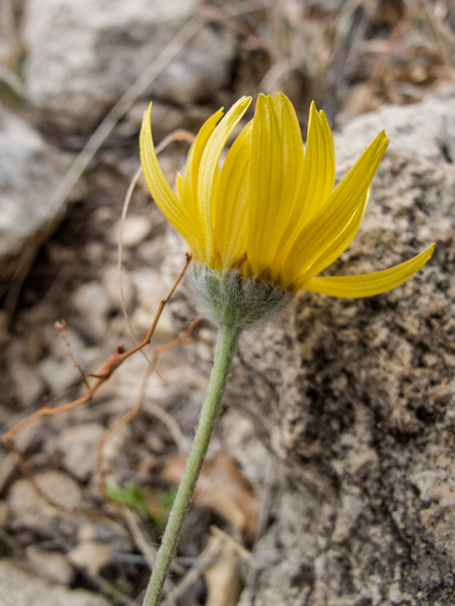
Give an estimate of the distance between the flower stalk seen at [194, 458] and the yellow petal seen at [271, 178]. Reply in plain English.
About 4.0 cm.
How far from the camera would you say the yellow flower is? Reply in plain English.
It's roughly 7.6 cm from the lens.
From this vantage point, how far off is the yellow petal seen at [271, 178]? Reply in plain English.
The yellow petal seen at [271, 178] sits about 7.5 cm away.
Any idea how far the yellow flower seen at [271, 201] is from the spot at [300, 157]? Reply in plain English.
They're about 0.7 cm apart.
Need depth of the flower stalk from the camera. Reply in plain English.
Around 7.9 cm.
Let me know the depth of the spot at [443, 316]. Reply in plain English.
9.1 cm.
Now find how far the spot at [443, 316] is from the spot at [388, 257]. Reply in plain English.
Roughly 1.3 cm.
